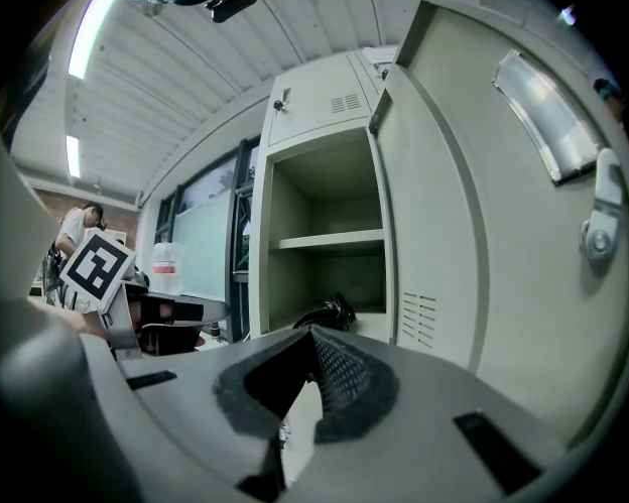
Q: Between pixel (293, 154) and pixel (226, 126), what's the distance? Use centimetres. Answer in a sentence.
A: The distance of pixel (293, 154) from pixel (226, 126) is about 177.1 centimetres.
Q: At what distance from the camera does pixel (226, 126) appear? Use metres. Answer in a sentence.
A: From the lens, pixel (226, 126) is about 1.267 metres away.
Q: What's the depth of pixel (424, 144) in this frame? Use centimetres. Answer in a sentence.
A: In this image, the depth of pixel (424, 144) is roughly 12.0 centimetres.
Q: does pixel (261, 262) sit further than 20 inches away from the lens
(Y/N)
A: N
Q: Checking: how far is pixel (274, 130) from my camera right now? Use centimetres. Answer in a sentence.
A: The z-distance from the camera to pixel (274, 130) is 33.5 centimetres.
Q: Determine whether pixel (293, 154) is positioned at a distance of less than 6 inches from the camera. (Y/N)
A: N
